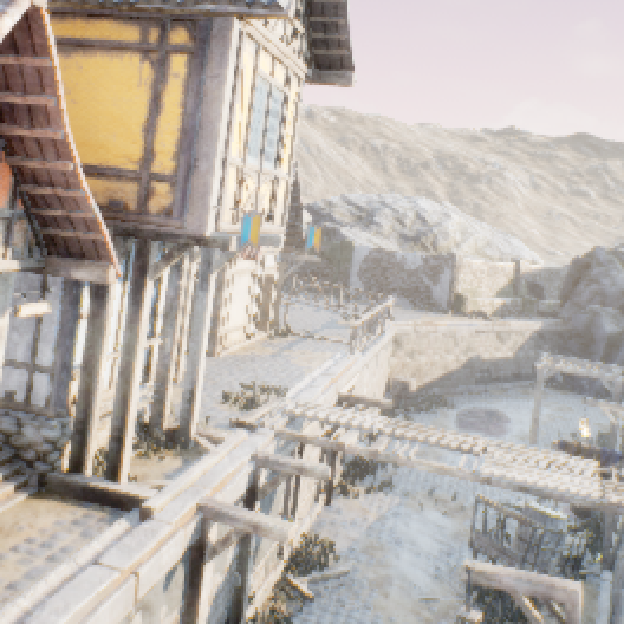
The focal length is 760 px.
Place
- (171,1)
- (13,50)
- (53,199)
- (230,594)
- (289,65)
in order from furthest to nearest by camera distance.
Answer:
(230,594), (289,65), (171,1), (53,199), (13,50)

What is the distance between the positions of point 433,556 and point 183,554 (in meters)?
9.94

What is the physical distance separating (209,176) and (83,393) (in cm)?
382

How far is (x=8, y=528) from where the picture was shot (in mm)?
10297

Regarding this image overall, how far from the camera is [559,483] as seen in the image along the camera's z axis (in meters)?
14.1

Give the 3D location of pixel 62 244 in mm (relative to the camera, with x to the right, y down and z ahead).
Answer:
(-3131, -905, 9448)

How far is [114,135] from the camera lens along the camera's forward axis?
1032cm

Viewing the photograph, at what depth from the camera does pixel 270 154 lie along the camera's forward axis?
490 inches

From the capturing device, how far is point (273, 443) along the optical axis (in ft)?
49.9

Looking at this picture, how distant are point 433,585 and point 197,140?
1213 centimetres

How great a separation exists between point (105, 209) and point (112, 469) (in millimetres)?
3779

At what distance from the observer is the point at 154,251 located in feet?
36.8

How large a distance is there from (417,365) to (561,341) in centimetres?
1207

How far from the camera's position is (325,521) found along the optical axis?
20731mm

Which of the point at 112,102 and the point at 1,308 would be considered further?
the point at 112,102

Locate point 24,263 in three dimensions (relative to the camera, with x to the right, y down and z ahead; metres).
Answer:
(-3.47, -0.65, 9.14)

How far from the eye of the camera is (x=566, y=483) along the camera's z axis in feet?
46.5

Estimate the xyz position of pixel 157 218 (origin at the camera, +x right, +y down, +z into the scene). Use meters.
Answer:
(-2.12, -1.34, 10.24)

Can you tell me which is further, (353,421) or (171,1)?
(353,421)

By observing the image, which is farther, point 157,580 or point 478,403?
point 478,403

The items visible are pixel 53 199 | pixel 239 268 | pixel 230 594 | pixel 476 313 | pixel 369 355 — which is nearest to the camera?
pixel 53 199

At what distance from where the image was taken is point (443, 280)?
41.9 m

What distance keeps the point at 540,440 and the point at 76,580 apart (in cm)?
2517
